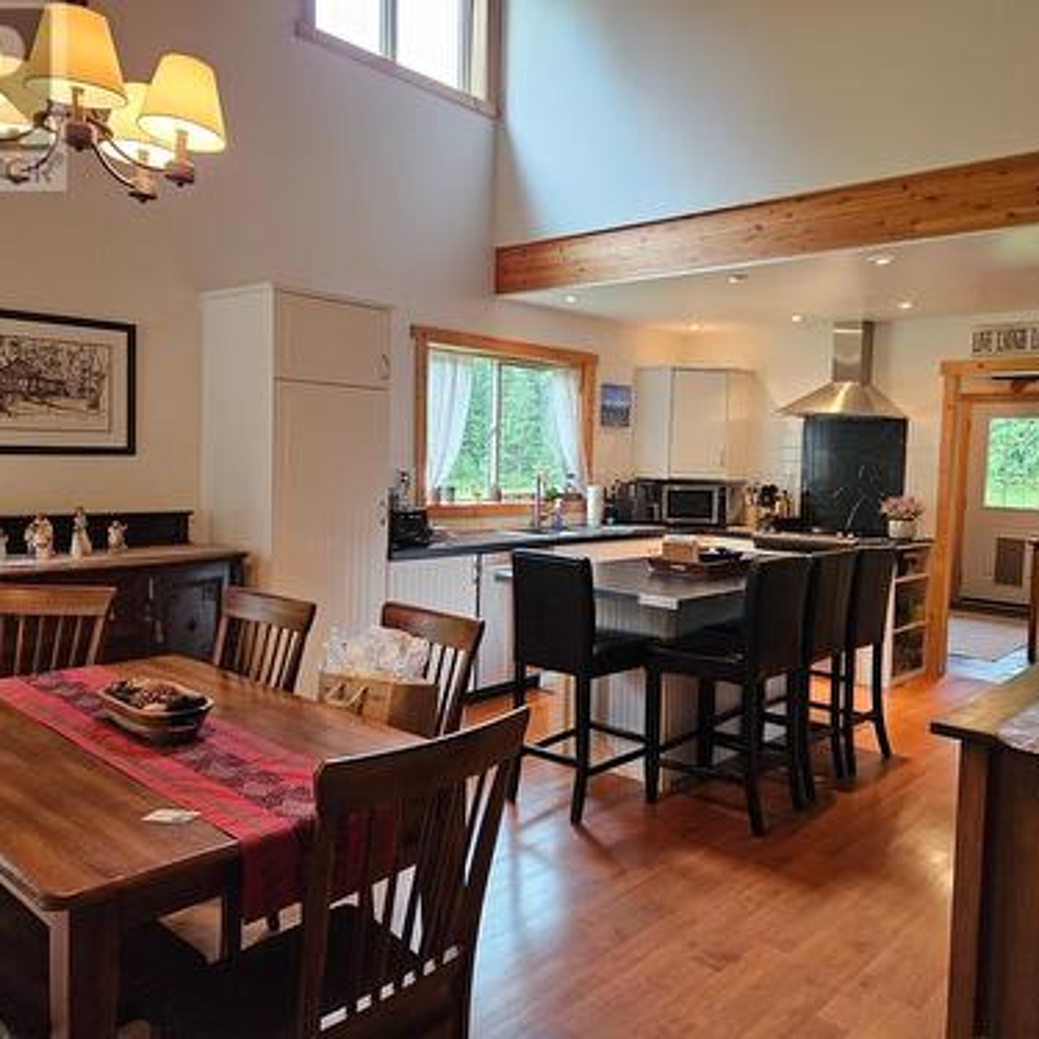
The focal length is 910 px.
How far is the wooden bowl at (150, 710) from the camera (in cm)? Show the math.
Endpoints: (100, 690), (204, 727)
Actual size ≈ 23.6 cm
Size in the image = sqrt((204 - 100)^2 + (727 - 690)^2) = 110 px
Distance from the camera = focal length * actual size / size in the image = 910 * 23.6 / 110 = 195.2 cm
